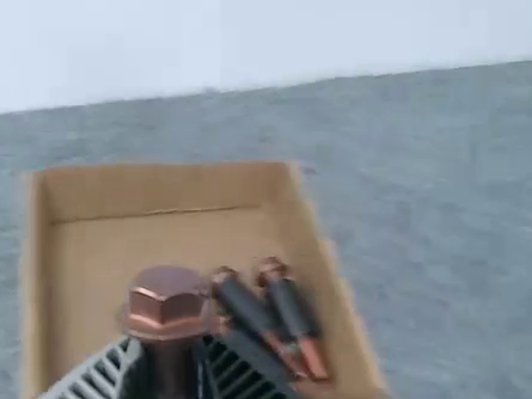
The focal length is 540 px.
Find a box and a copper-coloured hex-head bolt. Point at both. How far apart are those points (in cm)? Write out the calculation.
Box: pixel (102, 222), depth ≈ 31.5 cm
Copper-coloured hex-head bolt: pixel (274, 277), depth ≈ 28.8 cm
Gap in the image plane ≈ 10.3 cm
Depth gap = 31.5 - 28.8 = 2.7 cm
Straight-line distance = √(gap in the image plane² + depth gap²) = √(10.3² + 2.7²) = 10.6 cm
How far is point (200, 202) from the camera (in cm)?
32.5
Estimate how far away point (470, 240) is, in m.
0.349
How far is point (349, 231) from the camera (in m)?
0.341
